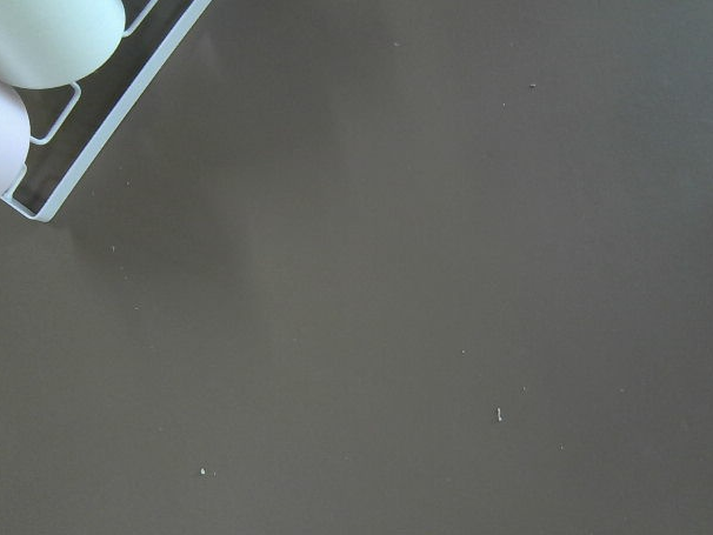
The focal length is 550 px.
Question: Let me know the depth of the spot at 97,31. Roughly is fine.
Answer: 261 mm.

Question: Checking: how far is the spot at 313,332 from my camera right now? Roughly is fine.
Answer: 345 mm.

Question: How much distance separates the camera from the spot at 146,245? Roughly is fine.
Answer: 351 mm.

